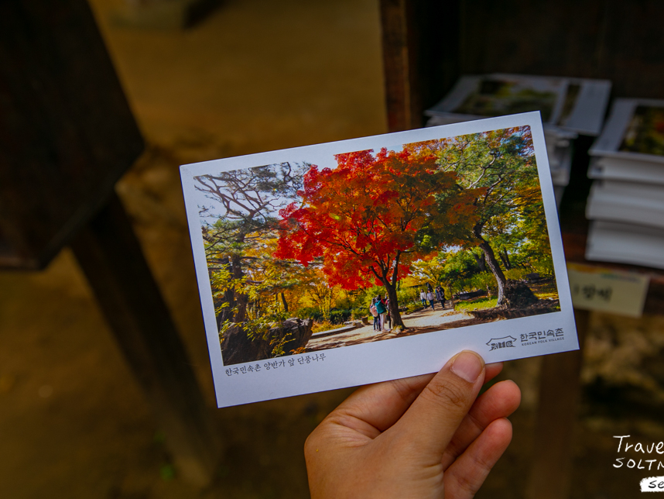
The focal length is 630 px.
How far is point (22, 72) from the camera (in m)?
0.31
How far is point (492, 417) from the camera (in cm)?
28.5
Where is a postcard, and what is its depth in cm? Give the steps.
Location: (376, 257)
Opposite edges: (200, 285), (559, 229)
Apparent span = √((559 - 200)² + (285 - 229)²) = 363 px
True span ≈ 14.8 cm
Distance from the camera = focal length × true span / apparent span = 630 × 14.8 / 363 = 25.7 cm
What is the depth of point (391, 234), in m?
0.26
